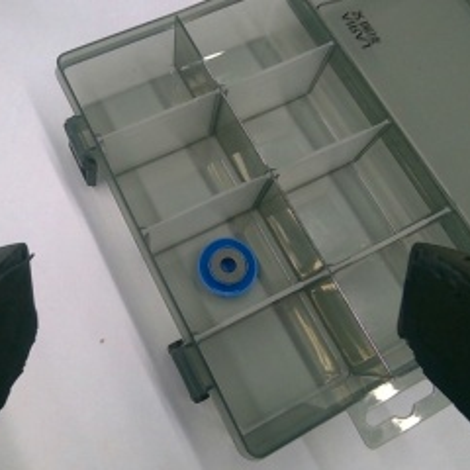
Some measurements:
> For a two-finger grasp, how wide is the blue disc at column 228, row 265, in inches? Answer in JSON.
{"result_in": 1}
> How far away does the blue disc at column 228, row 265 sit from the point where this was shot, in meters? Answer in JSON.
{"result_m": 0.21}
